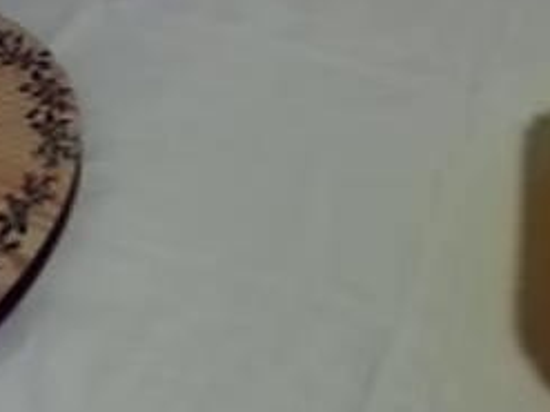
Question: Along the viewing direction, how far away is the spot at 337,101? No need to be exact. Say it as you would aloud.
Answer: Seventeen inches

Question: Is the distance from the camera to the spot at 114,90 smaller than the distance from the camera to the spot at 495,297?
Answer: No

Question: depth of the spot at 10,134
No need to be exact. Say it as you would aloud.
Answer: Fifteen inches

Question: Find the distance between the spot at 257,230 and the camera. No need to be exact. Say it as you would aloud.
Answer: Fifteen inches

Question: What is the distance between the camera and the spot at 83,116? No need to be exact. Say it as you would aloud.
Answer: Sixteen inches

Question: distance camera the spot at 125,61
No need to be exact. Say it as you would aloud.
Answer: Eighteen inches

